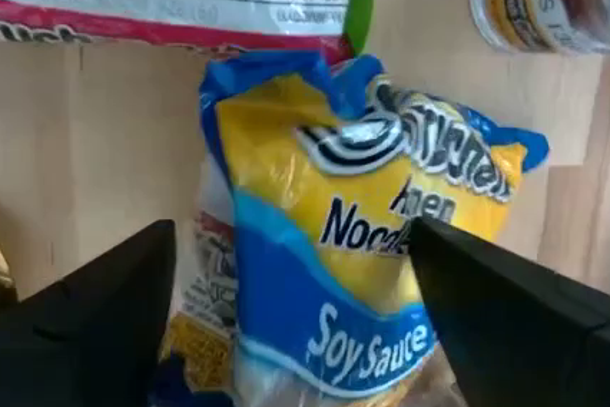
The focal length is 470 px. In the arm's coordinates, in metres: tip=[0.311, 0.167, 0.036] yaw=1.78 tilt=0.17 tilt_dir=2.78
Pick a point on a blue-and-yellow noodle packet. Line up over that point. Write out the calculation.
Blue-and-yellow noodle packet: pixel (350, 154)
Spot straight below the gripper: (304, 244)
Offset right in the image ≈ 0.005 m
Offset up in the image ≈ 0.024 m
Image right, in the arm's axes = (cos(yaw), sin(yaw)) = (cos(1.78), sin(1.78)) = (-0.208, 0.978)
Image up, in the arm's axes = (-sin(yaw), cos(yaw)) = (-0.978, -0.208)
Move = offset right × image right + offset up × image up = 0.005 × (-0.208, 0.978) + 0.024 × (-0.978, -0.208) = (-0.025, 0.000) m
New position = tip + move = (0.311, 0.167) + (-0.025, 0.000) = (0.286, 0.167) m
Length of the move = √((-0.025)² + 0.000²) = 0.025 m
Lined up before the move (within 0.02 m)? 0.025 ≥ 0.02, so no
